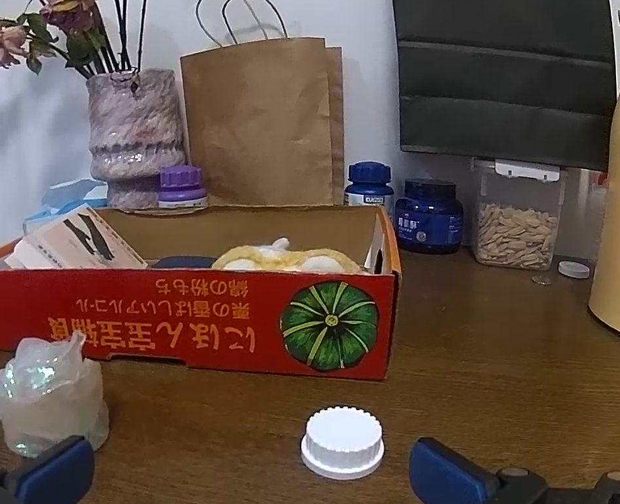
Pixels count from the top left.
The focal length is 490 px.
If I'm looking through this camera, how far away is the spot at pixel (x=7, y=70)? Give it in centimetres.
Approximately 72.8cm.
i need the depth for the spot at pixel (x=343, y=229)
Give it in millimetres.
Approximately 493mm.
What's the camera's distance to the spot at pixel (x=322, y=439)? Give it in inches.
Approximately 8.3in.
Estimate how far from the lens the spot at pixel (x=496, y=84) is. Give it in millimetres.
Approximately 481mm.
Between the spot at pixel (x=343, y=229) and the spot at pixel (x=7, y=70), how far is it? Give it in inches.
Approximately 27.8in.
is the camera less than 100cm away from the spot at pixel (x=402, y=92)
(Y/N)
Y.
